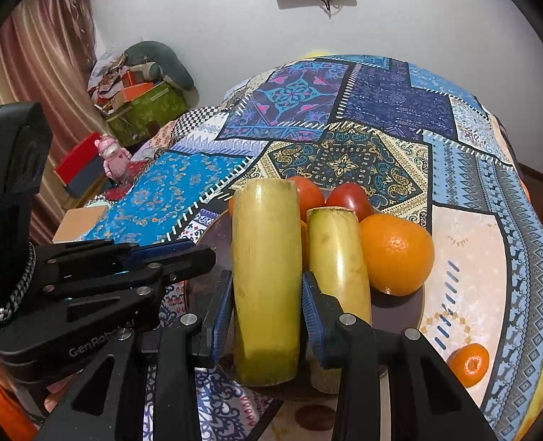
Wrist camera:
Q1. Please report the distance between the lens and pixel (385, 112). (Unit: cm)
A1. Maybe 29.6 cm.

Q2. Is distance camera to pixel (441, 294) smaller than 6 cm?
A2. No

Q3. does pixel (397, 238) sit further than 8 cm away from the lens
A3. Yes

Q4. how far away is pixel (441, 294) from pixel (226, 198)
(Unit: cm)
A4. Close to 24.1 cm.

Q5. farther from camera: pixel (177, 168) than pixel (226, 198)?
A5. Yes

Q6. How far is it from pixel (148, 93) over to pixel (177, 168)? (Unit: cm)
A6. That's roughly 121.8 cm.

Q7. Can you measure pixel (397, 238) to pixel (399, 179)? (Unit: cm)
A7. Straight line: 14.7 cm.

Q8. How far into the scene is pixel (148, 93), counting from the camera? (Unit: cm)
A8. Its depth is about 108.1 cm.

